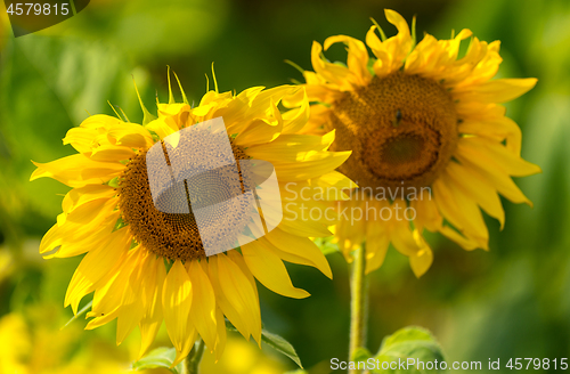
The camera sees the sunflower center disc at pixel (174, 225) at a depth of 53.9 centimetres.
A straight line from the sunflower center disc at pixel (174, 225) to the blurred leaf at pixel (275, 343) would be 9.9 centimetres long.
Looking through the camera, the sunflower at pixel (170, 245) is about 54.3 centimetres away.
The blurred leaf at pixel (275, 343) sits 52.4 centimetres from the camera.
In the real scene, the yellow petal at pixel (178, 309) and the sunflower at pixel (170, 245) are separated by 4.5 centimetres, point to point.
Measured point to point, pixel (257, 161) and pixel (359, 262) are 14.7 centimetres apart.
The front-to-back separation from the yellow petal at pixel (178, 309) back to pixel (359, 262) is 12.5 centimetres.
